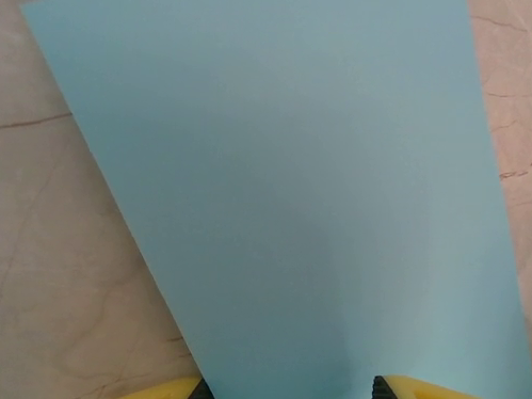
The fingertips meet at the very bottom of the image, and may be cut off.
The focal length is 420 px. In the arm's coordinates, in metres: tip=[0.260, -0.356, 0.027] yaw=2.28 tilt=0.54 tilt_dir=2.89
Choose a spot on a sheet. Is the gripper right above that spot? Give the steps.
Sheet: pixel (294, 194)
Where the gripper would land: (282, 386)
Error right in the picture ≈ 0.003 m
Error up in the picture ≈ 0.045 m
Picture right, in the arm's axes = (cos(yaw), sin(yaw)) = (cos(2.28), sin(2.28)) = (-0.651, 0.759)
Picture up, in the arm's axes = (-sin(yaw), cos(yaw)) = (-0.759, -0.651)
Move = error right * picture right + error up * picture up = 0.003 * (-0.651, 0.759) + 0.045 * (-0.759, -0.651) = (-0.036, -0.027) m
Target = tip + move = (0.260, -0.356) + (-0.036, -0.027) = (0.224, -0.383) m
Length of the move = sqrt((-0.036)^2 + (-0.027)^2) = 0.045 m
Lined up (within 0.02 m)? 0.045 >= 0.02, so no
